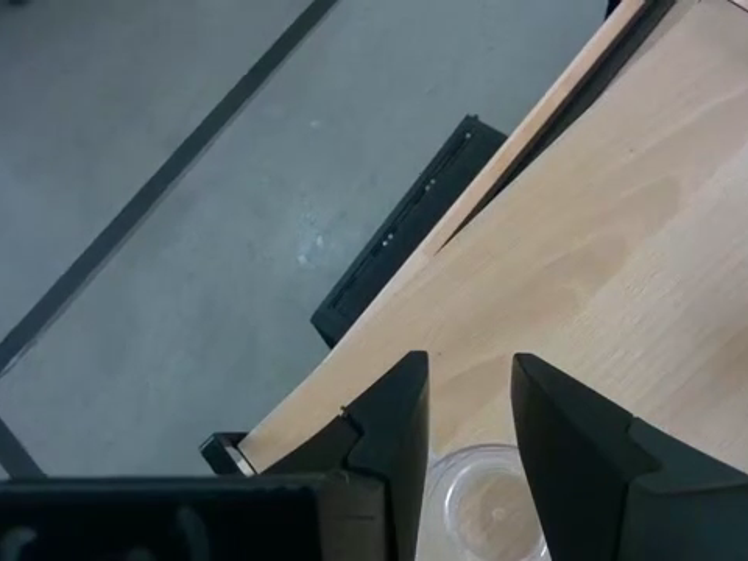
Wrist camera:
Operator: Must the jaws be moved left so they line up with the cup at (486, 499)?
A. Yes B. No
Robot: B
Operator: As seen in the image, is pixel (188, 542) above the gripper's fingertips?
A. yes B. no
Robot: B
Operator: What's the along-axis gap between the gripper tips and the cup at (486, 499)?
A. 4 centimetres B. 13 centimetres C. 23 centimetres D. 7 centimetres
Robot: B
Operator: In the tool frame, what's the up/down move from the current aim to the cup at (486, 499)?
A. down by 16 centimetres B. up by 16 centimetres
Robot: A
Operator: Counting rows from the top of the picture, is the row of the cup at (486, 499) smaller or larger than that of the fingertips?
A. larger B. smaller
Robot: A
